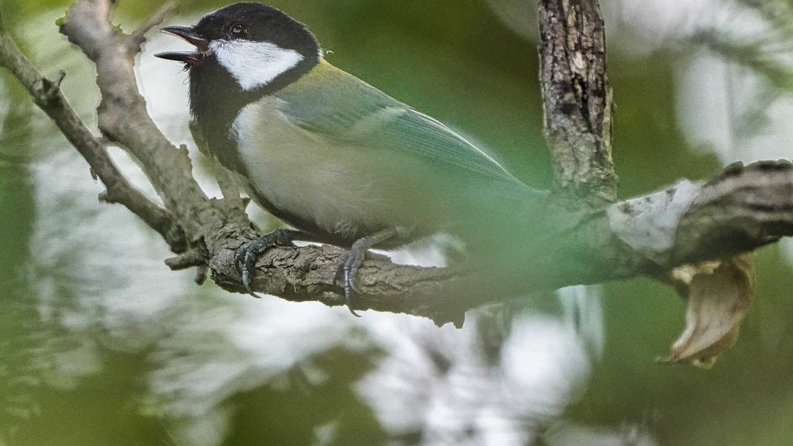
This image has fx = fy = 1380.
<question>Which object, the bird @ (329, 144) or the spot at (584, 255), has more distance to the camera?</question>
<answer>the bird @ (329, 144)</answer>
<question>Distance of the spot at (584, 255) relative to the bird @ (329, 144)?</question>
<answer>0.111 m</answer>
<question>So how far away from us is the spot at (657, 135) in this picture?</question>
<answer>0.341 m</answer>
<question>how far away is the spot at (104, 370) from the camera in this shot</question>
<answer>0.317 m</answer>
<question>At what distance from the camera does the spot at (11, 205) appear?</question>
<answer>0.296 m</answer>
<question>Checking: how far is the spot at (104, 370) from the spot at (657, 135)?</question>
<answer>0.147 m</answer>
